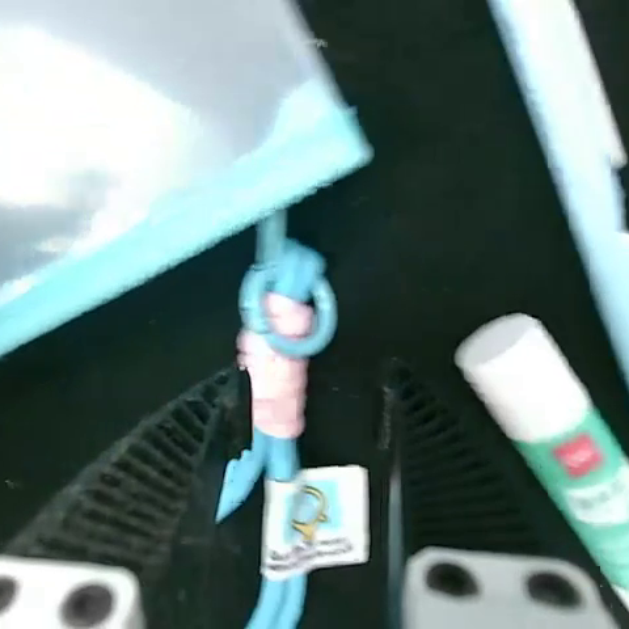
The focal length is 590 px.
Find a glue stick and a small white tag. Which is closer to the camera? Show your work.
Glue stick: pixel (513, 363), depth ≈ 12.7 cm
Small white tag: pixel (315, 514), depth ≈ 15.9 cm
Compare the depths: 12.7 < 15.9
Closer: glue stick
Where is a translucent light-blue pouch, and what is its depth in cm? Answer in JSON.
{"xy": [70, 144], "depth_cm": 13.6}
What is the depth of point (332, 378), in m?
0.150
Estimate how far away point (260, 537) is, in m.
0.163
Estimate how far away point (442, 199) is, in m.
0.137
